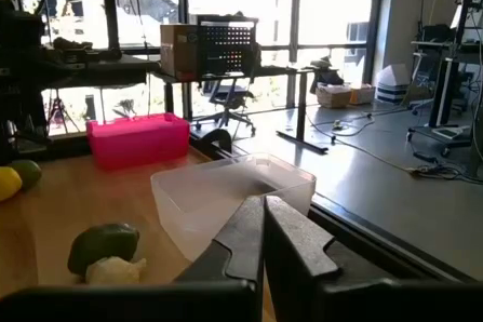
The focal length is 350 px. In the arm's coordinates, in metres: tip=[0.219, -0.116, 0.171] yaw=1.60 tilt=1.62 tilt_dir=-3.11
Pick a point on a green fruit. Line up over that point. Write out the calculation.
Green fruit: pixel (106, 241)
Where the gripper would land: below the picture
Error right in the picture ~ -0.136 m
Error up in the picture ~ 0.212 m
Picture right, in the arm's axes = (cos(yaw), sin(yaw)) = (cos(1.60), sin(1.60)) = (-0.029, 1.000)
Picture up, in the arm's axes = (-sin(yaw), cos(yaw)) = (-1.000, -0.029)
Move = error right * picture right + error up * picture up = -0.136 * (-0.029, 1.000) + 0.212 * (-1.000, -0.029) = (-0.208, -0.142) m
Goal = tip + move = (0.219, -0.116) + (-0.208, -0.142) = (0.011, -0.258) m
Length of the move = sqrt((-0.208)**2 + (-0.142)**2) = 0.252 m
Lined up to begin with (within 0.02 m)? 0.252 >= 0.02, so no
